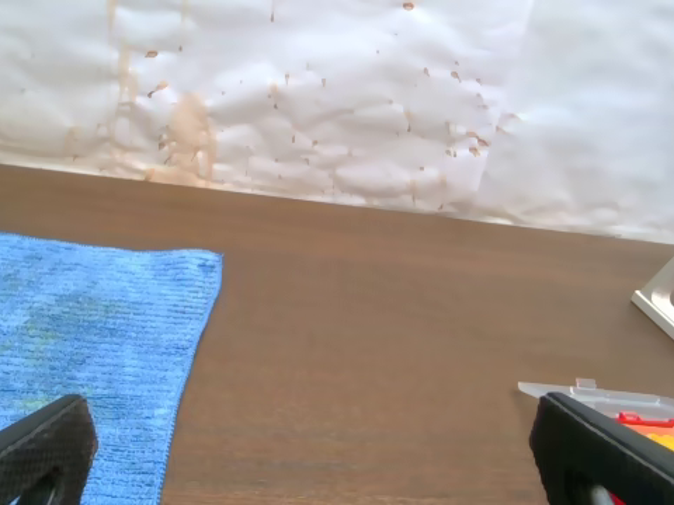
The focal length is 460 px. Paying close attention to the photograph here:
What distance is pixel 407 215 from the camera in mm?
629

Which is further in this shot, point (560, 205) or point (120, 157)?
point (560, 205)

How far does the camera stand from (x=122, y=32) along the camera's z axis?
506mm

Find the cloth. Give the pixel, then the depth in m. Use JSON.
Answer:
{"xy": [3, 337], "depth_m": 0.306}

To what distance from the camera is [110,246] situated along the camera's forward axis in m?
0.43

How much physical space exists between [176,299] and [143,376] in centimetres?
8.9

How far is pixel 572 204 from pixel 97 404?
2.102 feet

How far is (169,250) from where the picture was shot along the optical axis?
449 mm

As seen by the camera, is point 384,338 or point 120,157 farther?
point 120,157

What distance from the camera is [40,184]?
1.723ft

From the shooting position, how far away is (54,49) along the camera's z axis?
1.656 ft

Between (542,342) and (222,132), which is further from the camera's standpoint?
(222,132)

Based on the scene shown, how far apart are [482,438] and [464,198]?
0.39 metres

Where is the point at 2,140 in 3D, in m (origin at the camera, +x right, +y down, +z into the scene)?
(-0.427, -0.143, 0.546)

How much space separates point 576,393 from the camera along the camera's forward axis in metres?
0.37

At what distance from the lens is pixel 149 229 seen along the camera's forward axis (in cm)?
48.0

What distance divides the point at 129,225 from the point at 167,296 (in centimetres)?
14.4

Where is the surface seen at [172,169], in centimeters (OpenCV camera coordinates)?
(-21.8, -11.0, 58.6)
